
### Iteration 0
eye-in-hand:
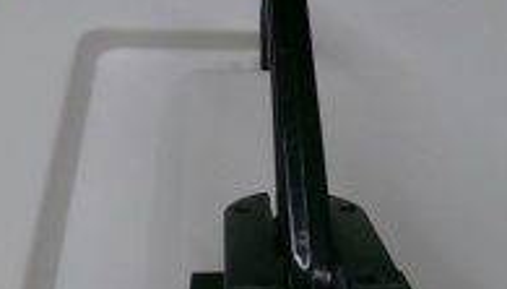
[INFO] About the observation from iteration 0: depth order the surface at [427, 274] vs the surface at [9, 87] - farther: the surface at [9, 87]

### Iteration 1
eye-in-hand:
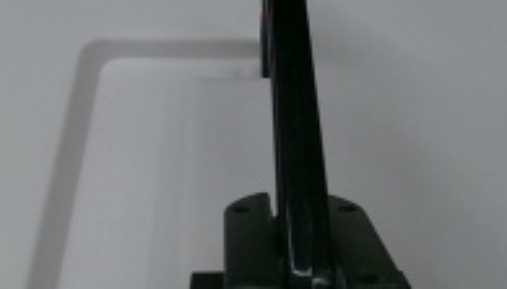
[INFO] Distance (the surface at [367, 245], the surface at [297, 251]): 0.011 metres
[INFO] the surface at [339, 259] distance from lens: 0.081 metres
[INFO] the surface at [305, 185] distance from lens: 0.089 metres
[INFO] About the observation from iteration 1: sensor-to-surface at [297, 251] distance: 0.082 metres
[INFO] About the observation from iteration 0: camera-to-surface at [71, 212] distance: 0.163 metres
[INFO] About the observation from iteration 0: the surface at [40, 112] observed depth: 0.173 metres
